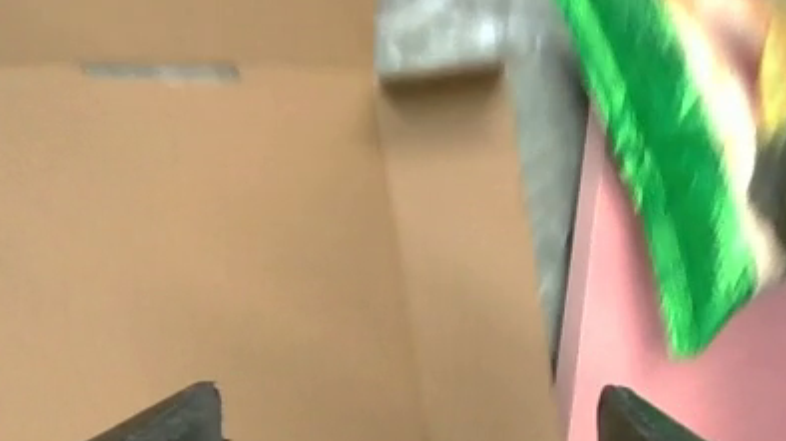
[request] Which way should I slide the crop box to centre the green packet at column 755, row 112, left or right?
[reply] right
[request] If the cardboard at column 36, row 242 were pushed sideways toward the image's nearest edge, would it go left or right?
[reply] left
